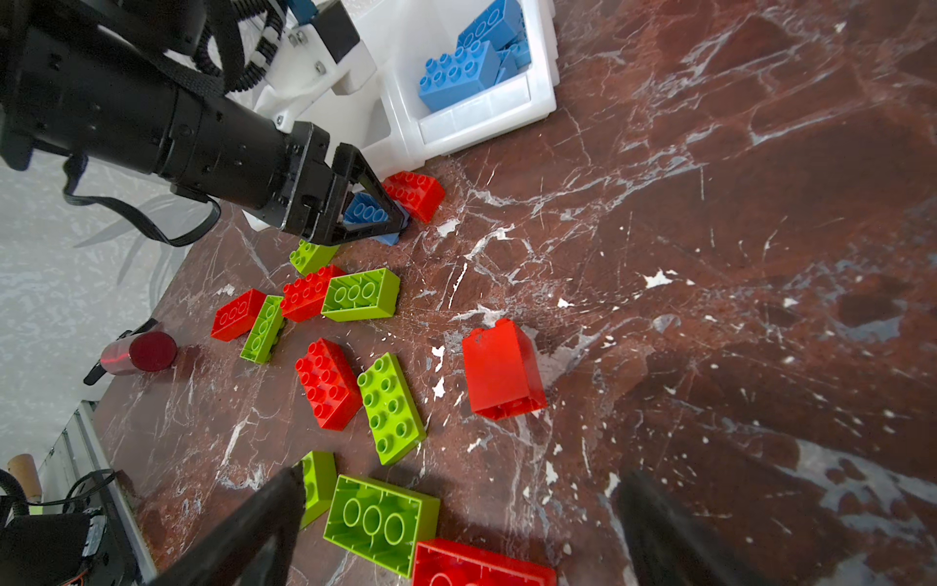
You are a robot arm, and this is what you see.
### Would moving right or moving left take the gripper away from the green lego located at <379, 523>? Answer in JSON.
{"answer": "right"}

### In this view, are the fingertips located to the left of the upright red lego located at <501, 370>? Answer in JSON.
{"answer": true}

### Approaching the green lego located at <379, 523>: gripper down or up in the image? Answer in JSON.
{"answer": "down"}

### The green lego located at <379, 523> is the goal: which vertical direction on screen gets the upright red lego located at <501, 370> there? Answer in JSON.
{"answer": "down"}

